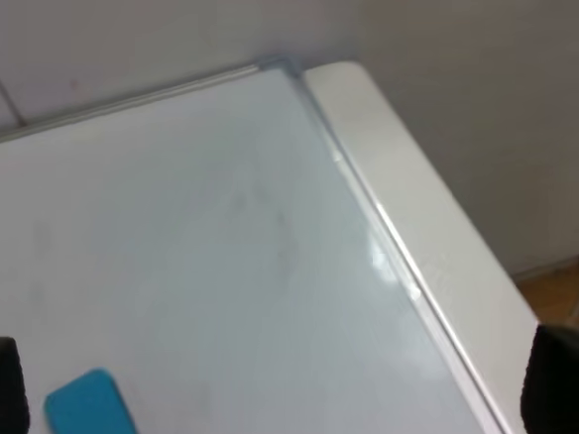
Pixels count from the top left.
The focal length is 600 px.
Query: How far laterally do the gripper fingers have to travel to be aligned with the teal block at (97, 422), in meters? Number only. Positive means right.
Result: -0.11
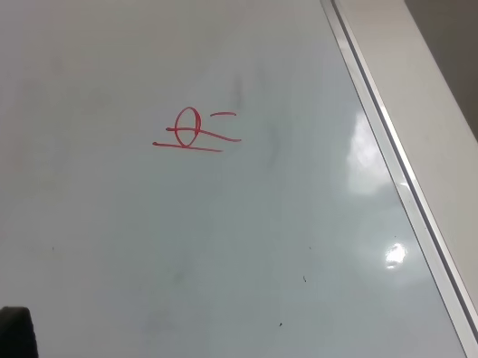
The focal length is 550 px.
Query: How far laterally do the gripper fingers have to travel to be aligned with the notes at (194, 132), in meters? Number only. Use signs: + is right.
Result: -0.05
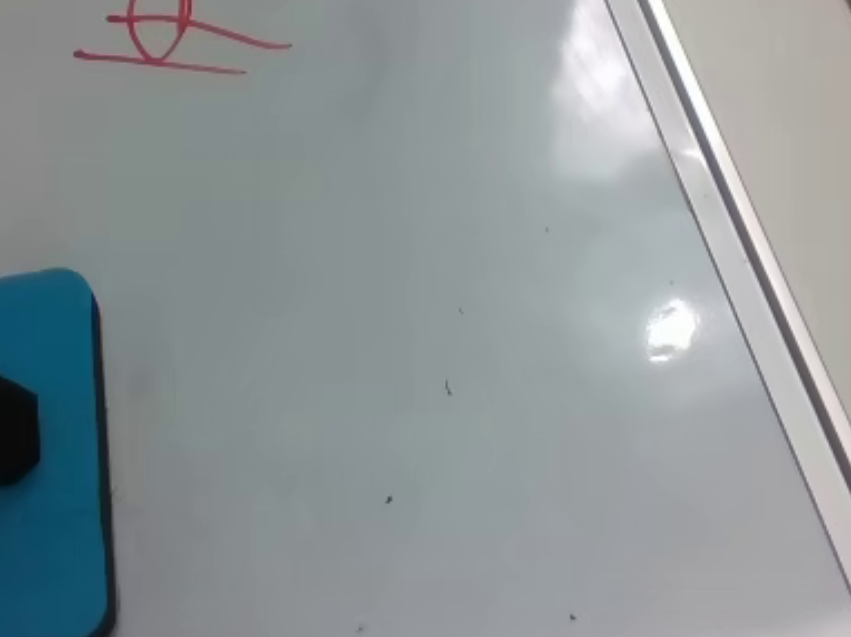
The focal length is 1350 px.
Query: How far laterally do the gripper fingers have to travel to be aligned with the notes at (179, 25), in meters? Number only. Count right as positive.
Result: -0.04
